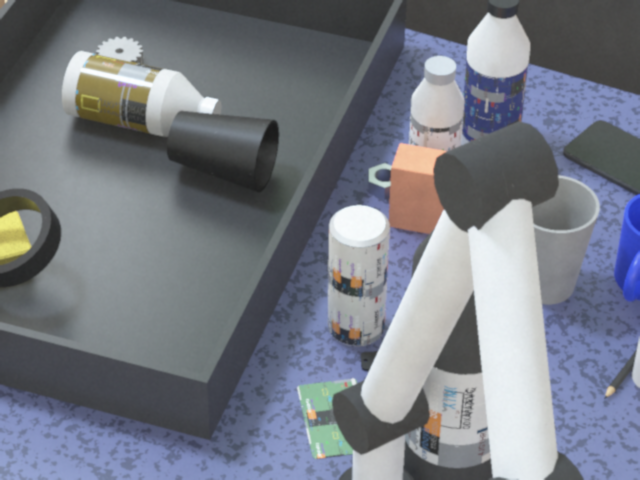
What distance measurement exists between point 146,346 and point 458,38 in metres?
0.708

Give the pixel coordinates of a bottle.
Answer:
[129,94]

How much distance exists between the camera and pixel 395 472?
1.396 metres

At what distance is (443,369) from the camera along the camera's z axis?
1369mm

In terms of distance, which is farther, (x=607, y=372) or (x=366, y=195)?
(x=366, y=195)

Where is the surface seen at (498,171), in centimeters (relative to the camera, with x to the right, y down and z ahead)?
(10.7, -4.1, 104.7)

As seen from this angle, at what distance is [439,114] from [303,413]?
1.113ft

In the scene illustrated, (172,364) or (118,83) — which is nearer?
(172,364)

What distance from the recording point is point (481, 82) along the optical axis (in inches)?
68.16

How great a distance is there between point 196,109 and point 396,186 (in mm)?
237

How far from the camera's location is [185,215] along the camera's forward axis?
172.4 cm

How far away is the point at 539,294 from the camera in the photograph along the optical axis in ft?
3.477

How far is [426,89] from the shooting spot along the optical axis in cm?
168.7

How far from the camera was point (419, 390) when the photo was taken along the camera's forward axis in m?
1.313

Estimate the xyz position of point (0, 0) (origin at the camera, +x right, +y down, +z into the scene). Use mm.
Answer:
(-409, -306, 2226)

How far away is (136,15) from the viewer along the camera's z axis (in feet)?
6.449

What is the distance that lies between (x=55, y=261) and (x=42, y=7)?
0.385 meters
